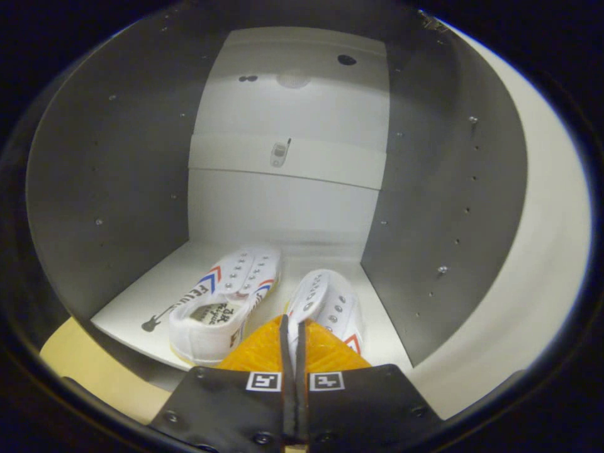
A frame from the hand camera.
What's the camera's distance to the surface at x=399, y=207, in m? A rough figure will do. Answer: Depth: 0.25 m.
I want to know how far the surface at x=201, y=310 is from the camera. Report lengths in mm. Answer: Depth: 163 mm.
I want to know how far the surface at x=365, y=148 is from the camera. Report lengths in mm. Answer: Depth: 307 mm.
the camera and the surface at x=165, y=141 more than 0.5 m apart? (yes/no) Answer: No
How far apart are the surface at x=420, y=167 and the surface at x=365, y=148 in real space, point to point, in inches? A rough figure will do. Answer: It comes to 5 in.
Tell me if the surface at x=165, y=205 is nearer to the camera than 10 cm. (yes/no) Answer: No
